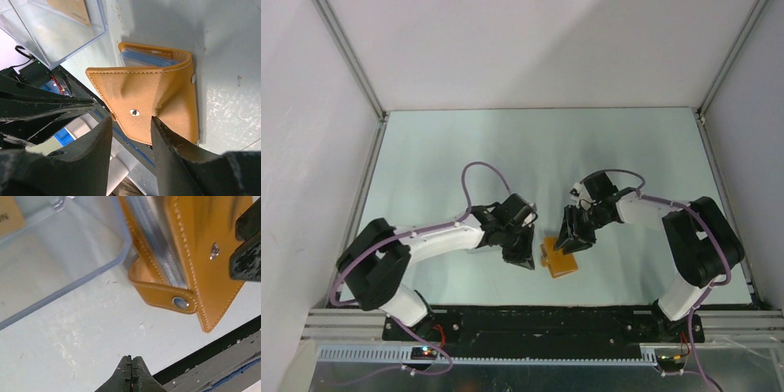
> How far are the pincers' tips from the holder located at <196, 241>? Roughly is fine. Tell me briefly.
Looks like 7 cm.
